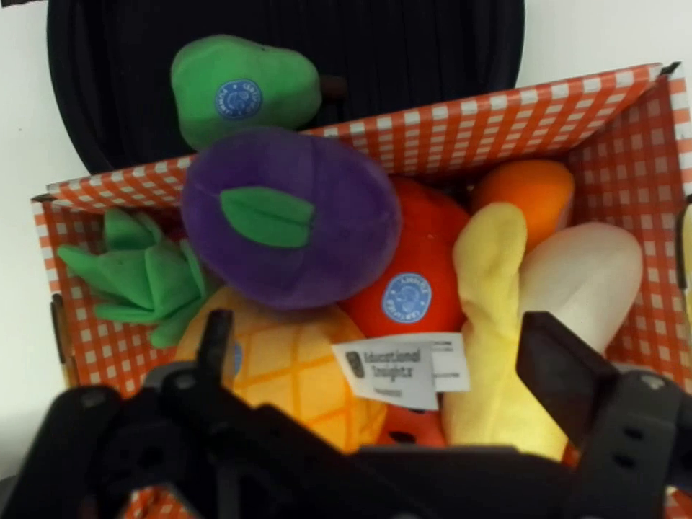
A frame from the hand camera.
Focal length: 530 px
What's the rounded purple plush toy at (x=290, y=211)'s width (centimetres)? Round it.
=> 8 cm.
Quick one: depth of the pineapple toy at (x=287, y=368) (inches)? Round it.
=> 8 in.
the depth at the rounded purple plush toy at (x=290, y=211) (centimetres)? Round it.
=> 17 cm.
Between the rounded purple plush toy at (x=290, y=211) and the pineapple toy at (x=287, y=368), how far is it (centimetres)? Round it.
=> 6 cm.
